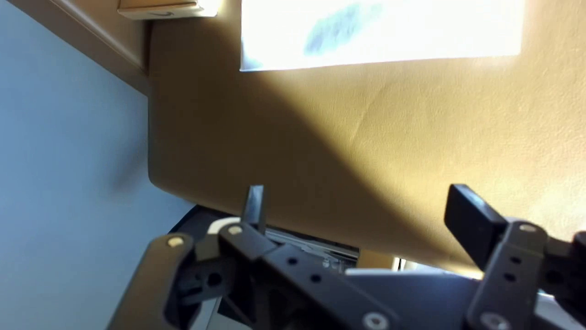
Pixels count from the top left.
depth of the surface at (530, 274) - 88 millimeters
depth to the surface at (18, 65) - 1346 millimeters
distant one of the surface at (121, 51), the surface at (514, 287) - the surface at (121, 51)
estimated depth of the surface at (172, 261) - 98 millimeters
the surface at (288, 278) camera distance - 85 millimeters
